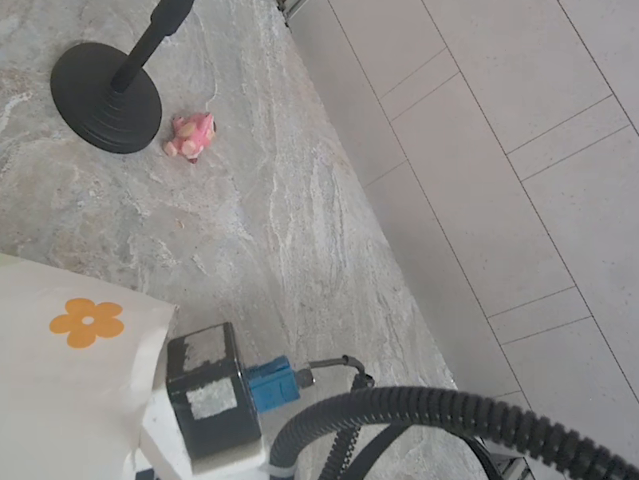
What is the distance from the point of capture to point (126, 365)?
0.535ft

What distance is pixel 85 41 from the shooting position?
0.513 metres

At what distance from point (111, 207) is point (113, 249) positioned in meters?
0.039

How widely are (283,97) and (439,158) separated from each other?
9.42 inches

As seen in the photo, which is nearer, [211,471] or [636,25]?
[211,471]

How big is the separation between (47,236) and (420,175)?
550mm

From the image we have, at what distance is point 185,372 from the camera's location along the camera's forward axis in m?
0.171

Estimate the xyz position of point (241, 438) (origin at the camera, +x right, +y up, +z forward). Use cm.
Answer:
(-2.7, -6.2, 17.9)

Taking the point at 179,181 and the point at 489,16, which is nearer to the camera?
the point at 179,181

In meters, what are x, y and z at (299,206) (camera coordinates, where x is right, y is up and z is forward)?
(-0.030, 0.038, 0.659)

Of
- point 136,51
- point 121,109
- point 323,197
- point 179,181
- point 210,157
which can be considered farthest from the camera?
point 323,197

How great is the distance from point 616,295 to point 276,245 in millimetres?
415

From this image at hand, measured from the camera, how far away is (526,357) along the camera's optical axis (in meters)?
0.777

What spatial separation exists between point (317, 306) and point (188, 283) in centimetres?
17.1

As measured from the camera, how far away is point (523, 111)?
0.717m

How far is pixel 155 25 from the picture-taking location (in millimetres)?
436

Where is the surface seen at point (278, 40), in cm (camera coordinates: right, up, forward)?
(-6.7, 27.7, 77.8)

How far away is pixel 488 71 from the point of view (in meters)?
0.730

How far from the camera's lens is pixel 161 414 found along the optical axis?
6.55 inches

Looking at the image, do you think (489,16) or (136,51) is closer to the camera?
(136,51)

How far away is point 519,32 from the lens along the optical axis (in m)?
0.700

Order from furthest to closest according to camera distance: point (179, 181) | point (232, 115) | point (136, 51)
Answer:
point (232, 115)
point (179, 181)
point (136, 51)

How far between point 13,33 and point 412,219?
58.5 cm
